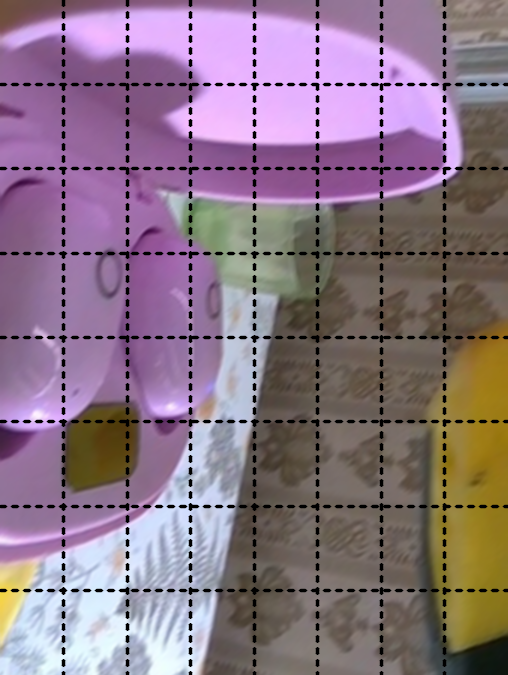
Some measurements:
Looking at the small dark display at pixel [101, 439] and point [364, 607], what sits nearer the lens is the small dark display at pixel [101, 439].
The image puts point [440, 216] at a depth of 78.6cm.
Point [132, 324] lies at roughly 8.9cm from the camera.
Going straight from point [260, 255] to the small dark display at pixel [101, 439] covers 47.8cm.
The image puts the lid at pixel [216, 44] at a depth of 7.6cm.
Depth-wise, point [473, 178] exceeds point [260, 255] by 23.1cm.
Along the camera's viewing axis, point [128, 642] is 55.9cm out.
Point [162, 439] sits 9.6cm from the camera.
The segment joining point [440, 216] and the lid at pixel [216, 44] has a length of 74.0cm.
